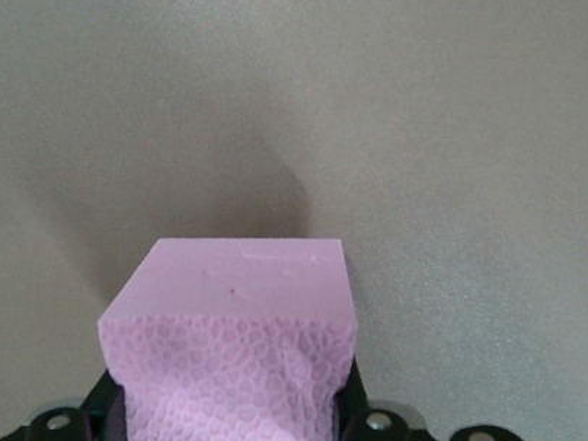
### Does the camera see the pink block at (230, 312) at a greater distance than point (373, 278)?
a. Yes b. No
b

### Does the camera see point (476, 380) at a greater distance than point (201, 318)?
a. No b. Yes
b

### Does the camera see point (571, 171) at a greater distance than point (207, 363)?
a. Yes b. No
a

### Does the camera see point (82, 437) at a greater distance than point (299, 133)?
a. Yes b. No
b

